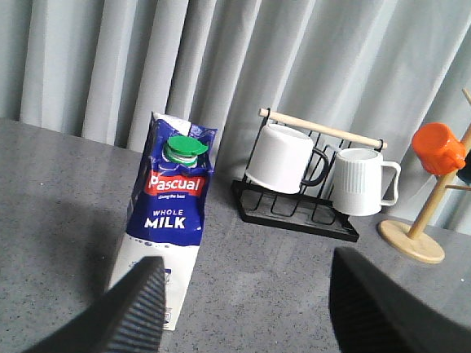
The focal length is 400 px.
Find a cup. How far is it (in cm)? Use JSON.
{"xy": [358, 175], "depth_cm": 66.1}
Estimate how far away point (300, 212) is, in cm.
76.9
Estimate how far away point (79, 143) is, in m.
0.73
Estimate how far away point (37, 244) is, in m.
0.46
